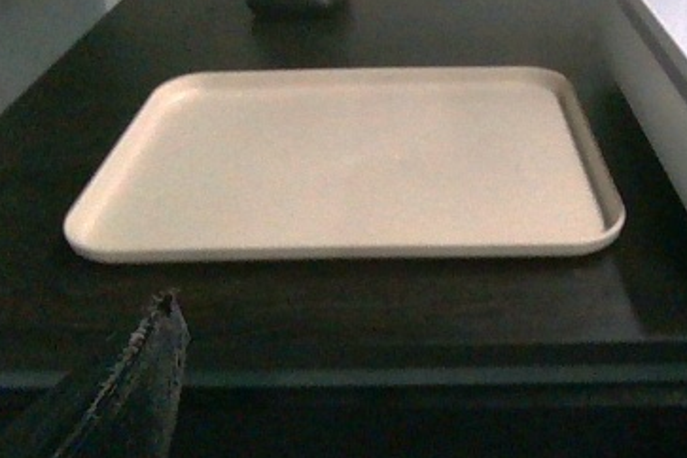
Teleop check — nudging the hand 80 cm forward, would it still be short of the beige tray seen at <303, 161>? no
Sideways move to line up with the beige tray seen at <303, 161>, please. (Unit: cm) Tell me briefly. 8.4 cm to the left, approximately.
